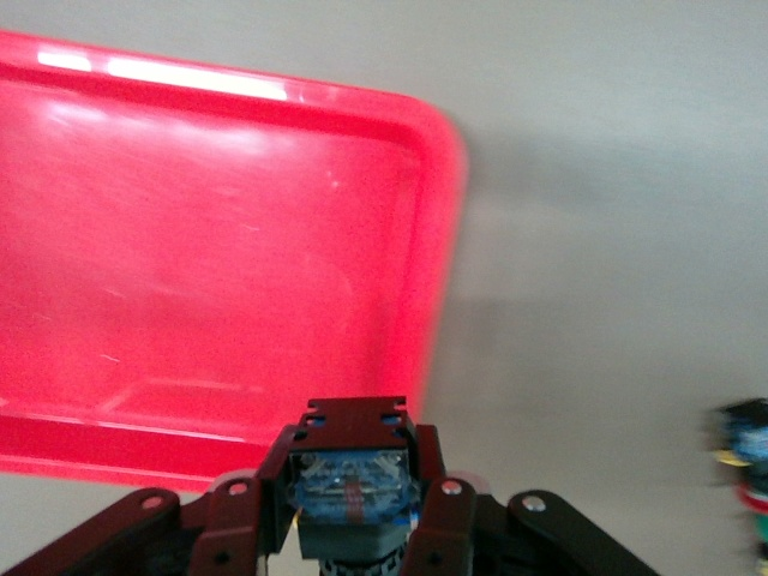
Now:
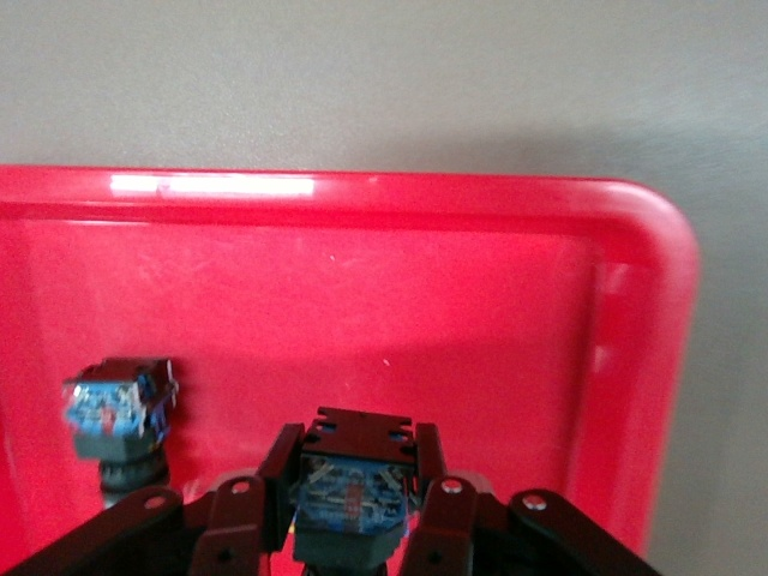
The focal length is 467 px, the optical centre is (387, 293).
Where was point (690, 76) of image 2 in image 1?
[482, 33]
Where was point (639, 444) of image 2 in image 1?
[423, 298]
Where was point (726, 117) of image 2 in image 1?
[506, 68]
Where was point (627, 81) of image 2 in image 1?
[438, 30]
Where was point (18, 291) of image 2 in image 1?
out of view
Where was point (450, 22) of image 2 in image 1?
out of view
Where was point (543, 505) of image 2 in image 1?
on the gripper
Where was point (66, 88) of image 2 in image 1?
out of view
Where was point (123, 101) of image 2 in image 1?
out of view
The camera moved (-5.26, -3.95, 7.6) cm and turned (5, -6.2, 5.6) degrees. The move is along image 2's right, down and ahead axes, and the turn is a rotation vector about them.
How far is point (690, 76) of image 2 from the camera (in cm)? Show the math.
Same point in image 1: (482, 33)
Lens distortion: small
With the camera's turn undone = (482, 33) rotated by (-5, 6.2, -5.6) degrees = (507, 68)
Parallax in x = 507 − 690 = -183 px
Pixels from centre = 507 − 387 = 120 px
Depth = (focal length × move right − pixels from centre × move ahead) ÷ parallax = (467 × (-5.26) − 120 × 7.6) ÷ (-183) = (-2456.42 − 912) ÷ (-183) = -3368.42 ÷ (-183) = 18.4 cm
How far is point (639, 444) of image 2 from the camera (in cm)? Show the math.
Same point in image 1: (423, 298)
Lens distortion: small
With the camera's turn undone = (423, 298) rotated by (-5, 6.2, -5.6) degrees = (477, 333)
Parallax in x = 477 − 639 = -162 px
Pixels from centre = 477 − 387 = 90 px
Depth = (focal length × move right − pixels from centre × move ahead) ÷ parallax = (467 × (-5.26) − 90 × 7.6) ÷ (-162) = (-2456.42 − 684) ÷ (-162) = -3140.42 ÷ (-162) = 19.4 cm
